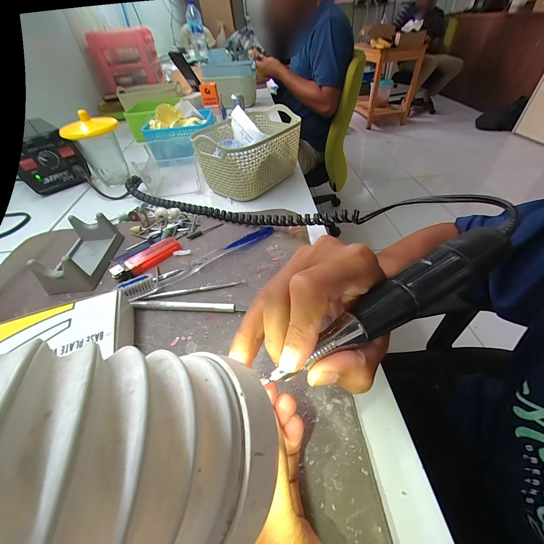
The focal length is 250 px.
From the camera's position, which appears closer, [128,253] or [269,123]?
[128,253]

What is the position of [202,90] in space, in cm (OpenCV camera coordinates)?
(-16.5, -43.2, 59.2)

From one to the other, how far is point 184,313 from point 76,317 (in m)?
0.09

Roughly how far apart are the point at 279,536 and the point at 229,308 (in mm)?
167

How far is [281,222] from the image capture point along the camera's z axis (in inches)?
11.96

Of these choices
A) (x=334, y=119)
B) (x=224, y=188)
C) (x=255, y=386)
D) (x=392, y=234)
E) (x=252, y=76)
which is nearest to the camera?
(x=255, y=386)

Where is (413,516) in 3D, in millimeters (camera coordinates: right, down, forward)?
(79, 135, 138)

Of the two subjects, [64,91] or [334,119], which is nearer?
[64,91]

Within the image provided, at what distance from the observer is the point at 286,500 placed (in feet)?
0.30

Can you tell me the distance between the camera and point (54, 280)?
26.2cm

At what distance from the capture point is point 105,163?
44.5cm

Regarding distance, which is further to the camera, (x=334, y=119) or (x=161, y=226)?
(x=334, y=119)

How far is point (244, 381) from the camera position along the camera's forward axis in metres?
0.09

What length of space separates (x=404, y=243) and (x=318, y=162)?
3.400 feet

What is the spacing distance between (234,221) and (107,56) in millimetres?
984

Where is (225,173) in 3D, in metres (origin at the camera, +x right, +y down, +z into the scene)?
(-0.066, -0.141, 0.356)

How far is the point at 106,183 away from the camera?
1.492ft

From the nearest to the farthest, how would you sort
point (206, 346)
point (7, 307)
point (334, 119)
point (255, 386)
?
point (255, 386), point (206, 346), point (7, 307), point (334, 119)

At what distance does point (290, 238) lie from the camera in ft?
1.03

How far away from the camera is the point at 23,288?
286 millimetres

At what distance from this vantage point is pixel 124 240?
1.109ft

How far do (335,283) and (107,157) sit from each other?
50.2cm

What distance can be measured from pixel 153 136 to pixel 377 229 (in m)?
1.40
